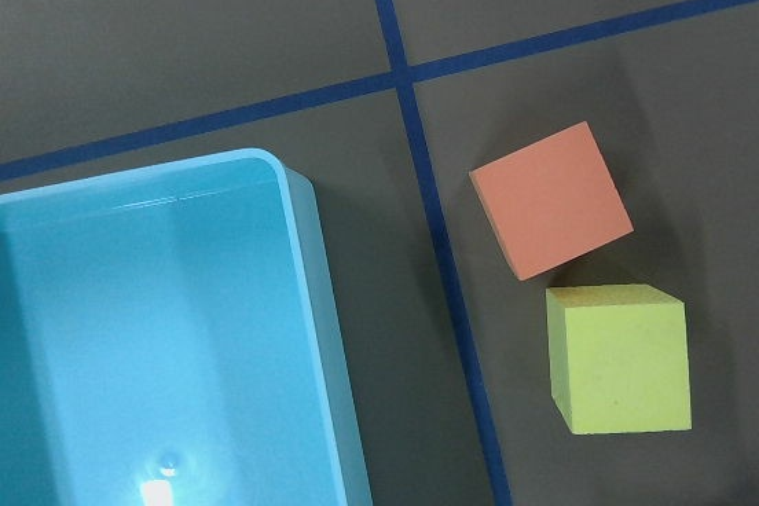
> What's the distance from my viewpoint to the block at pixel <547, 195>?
The block at pixel <547, 195> sits about 321 mm away.
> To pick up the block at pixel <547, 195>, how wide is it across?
About 64 mm.
